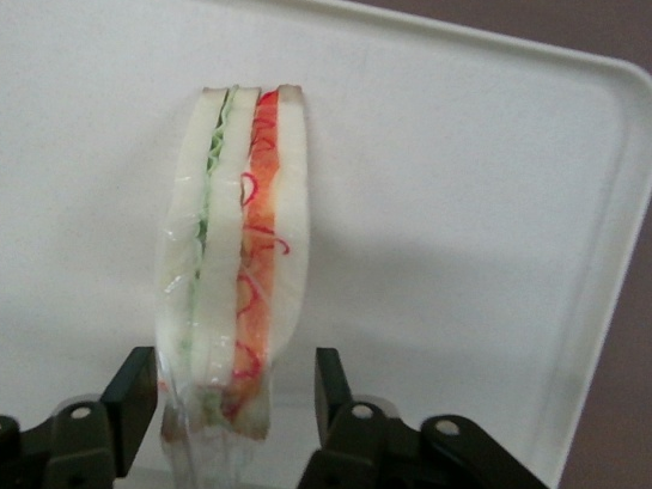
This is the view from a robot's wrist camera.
how much do i slide the jaws over and up or down so they're lined up on the tray at (480, 162)
Reply in plain English.
Answer: 11.4cm to the right and 6.9cm up, then it's aligned.
In the approach direction, what's the distance between the fingertips and the tray at (480, 162)? Reply in plain English.
Answer: About 7.4cm.
